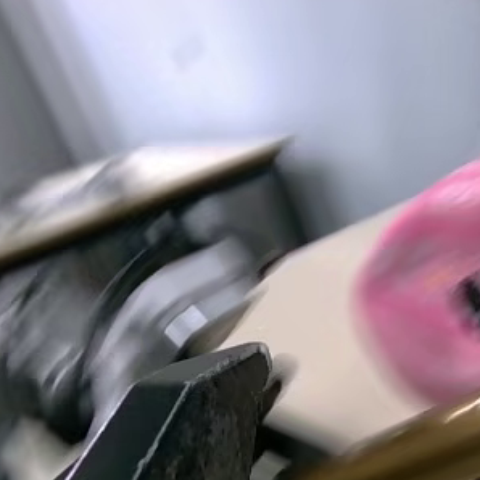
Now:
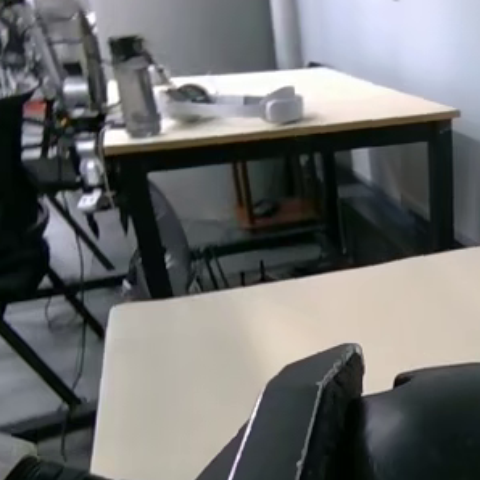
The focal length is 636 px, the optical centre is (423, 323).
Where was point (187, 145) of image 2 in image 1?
[27, 240]
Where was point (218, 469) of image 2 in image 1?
on the gripper
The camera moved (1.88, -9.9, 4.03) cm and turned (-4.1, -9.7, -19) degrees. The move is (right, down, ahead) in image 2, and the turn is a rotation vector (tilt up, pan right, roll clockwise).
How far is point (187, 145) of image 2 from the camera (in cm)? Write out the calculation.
In image 1: (27, 240)
Lens distortion: too large to triangulate
Estimated depth ≈ 122.7 cm
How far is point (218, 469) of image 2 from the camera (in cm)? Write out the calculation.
In image 1: it moves with the camera, so can't triangulate
Estimated depth ≈ 6.6 cm
